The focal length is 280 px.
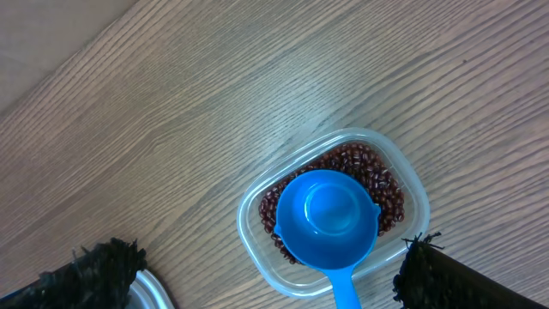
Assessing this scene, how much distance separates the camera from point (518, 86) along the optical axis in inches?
10.75

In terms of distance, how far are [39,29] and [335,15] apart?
0.340 meters

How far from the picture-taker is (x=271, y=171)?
258 mm

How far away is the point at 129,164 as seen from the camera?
1.183 ft

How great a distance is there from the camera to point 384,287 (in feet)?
0.991

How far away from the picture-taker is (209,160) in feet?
1.111

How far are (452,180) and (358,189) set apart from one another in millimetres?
121

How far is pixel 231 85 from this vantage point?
1.088 feet

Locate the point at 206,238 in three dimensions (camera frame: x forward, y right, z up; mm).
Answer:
(342, -81, -105)

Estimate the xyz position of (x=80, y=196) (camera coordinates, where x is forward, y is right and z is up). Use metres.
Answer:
(0.376, -0.262, -0.059)

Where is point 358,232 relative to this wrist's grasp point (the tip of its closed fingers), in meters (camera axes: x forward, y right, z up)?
(0.153, 0.077, -0.036)

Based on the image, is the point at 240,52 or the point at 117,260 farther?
the point at 240,52

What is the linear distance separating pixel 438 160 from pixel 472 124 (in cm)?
4.9

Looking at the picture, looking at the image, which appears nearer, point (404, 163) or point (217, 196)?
point (404, 163)

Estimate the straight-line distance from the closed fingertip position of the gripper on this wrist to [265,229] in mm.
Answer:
194

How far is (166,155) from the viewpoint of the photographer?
0.350 metres

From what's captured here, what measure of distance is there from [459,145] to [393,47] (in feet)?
0.404

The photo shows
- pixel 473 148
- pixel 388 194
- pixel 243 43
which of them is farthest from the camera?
pixel 243 43

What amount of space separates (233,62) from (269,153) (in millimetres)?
117

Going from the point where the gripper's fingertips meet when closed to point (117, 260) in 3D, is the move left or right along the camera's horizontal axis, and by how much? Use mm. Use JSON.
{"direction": "left", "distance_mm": 46}

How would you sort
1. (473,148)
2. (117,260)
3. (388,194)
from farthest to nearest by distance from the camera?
(473,148) → (388,194) → (117,260)

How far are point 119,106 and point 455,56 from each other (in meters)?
0.398

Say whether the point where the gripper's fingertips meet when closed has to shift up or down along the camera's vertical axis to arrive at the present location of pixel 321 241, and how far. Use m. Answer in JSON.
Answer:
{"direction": "down", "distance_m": 0.049}

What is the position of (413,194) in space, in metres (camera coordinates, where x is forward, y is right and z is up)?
(0.227, 0.116, -0.034)

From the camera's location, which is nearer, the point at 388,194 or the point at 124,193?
the point at 388,194

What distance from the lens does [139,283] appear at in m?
0.329

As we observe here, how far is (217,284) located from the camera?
0.340 meters
